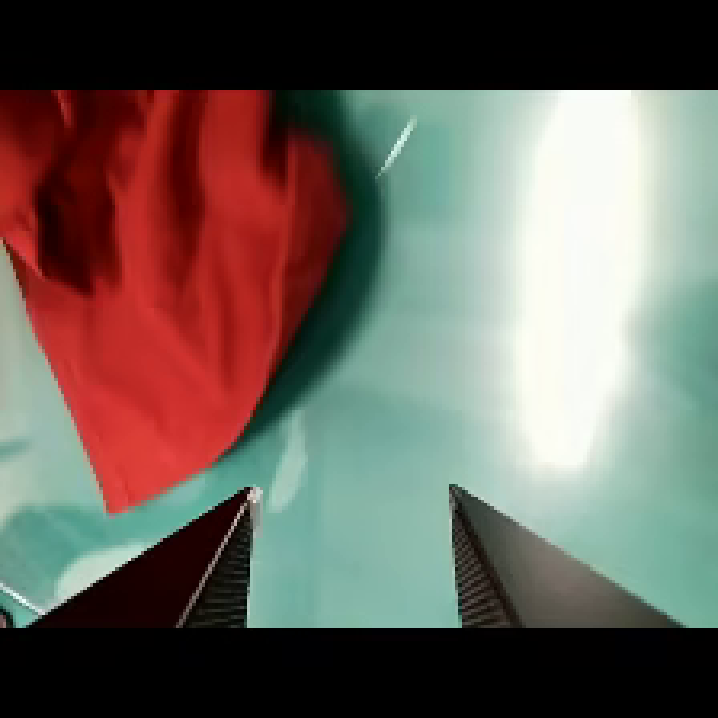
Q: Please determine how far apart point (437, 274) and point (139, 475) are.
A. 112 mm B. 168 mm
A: B
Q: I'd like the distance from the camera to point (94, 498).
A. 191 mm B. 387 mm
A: B
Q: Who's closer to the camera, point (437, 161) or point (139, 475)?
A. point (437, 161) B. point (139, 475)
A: A
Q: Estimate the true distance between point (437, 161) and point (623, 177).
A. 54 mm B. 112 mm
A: A
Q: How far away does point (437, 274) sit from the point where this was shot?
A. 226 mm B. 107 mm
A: A
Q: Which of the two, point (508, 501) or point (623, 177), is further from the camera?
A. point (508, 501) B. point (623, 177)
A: A
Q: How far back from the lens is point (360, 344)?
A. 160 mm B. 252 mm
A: B
